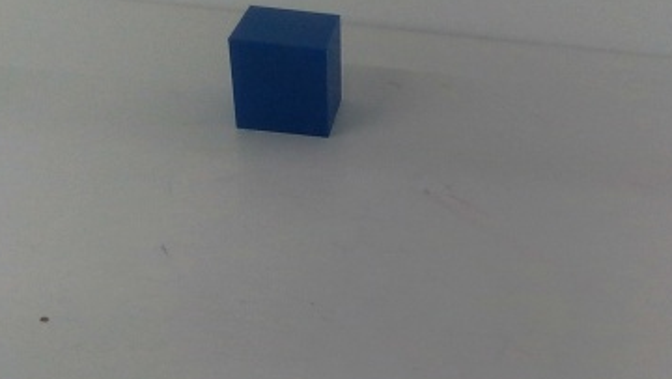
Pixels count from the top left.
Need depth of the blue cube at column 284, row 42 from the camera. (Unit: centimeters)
44.1
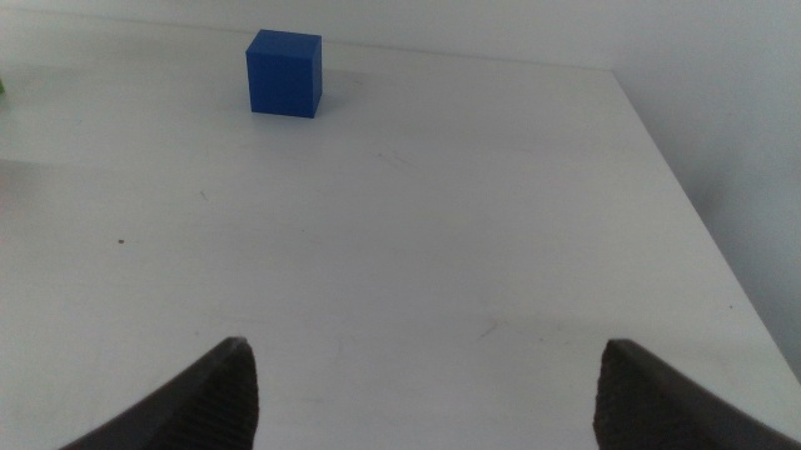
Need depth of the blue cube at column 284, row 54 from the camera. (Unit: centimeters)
44.0
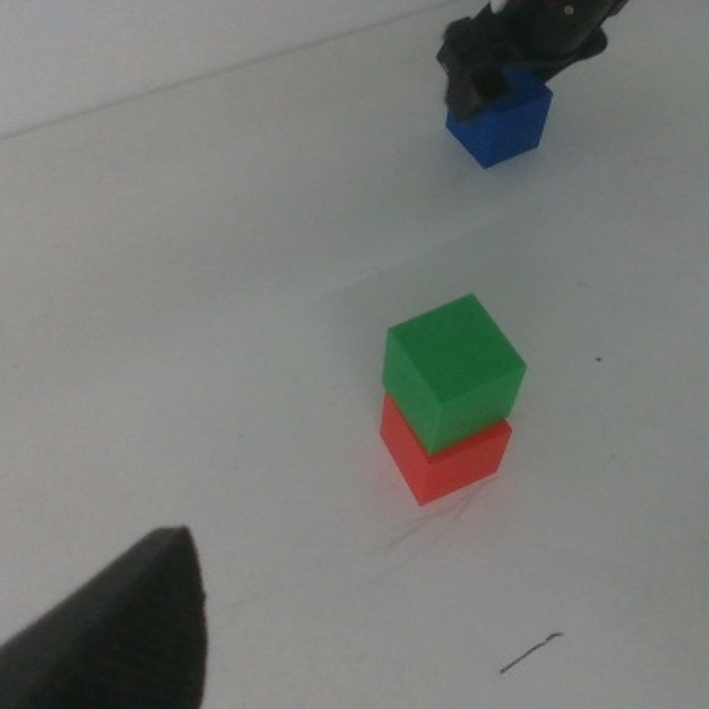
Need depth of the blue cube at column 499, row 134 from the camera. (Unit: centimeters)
63.1
